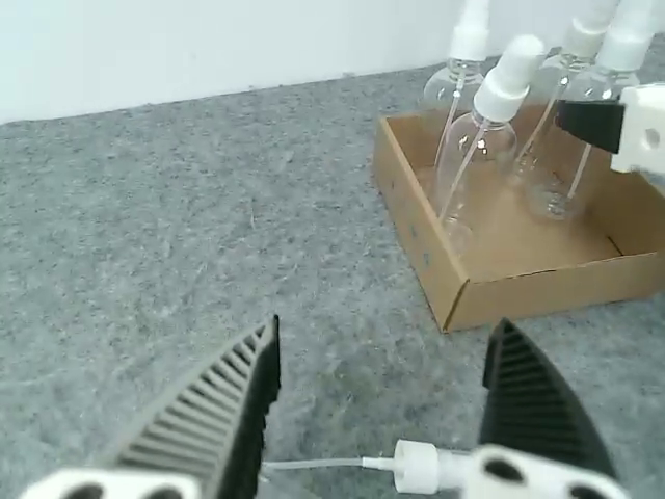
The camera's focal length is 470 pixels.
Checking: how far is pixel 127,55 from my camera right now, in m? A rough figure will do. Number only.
0.44
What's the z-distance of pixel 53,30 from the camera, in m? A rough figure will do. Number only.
0.41
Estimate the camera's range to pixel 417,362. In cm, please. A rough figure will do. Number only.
28
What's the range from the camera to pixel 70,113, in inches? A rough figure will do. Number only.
18
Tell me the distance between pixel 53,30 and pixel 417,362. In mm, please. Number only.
413
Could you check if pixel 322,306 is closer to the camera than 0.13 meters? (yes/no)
No.
